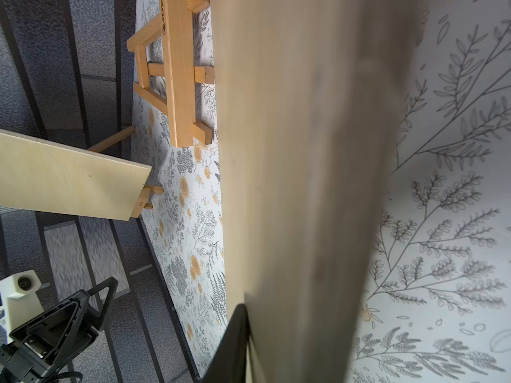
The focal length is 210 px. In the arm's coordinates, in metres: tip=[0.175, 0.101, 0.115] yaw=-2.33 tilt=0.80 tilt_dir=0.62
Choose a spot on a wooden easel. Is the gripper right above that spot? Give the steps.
Wooden easel: at (169, 26)
Going straight down, the gripper lands at: (371, 228)
Gap right in the image ≈ -0.253 m
Gap up in the image ≈ 0.174 m
Image right, in the arm's axes = (cos(yaw), sin(yaw)) = (cos(-2.33), sin(-2.33)) = (-0.688, -0.725)
Image up, in the arm's axes = (-sin(yaw), cos(yaw)) = (0.725, -0.688)
Move = gap right × image right + gap up × image up = -0.253 × (-0.688, -0.725) + 0.174 × (0.725, -0.688) = (0.300, 0.064) m
Goal = tip + move = (0.175, 0.101) + (0.300, 0.064) = (0.475, 0.165) m
Distance to move = √(0.300² + 0.064²) = 0.307 m
Lined up (within 0.02 m)? 0.307 ≥ 0.02, so no
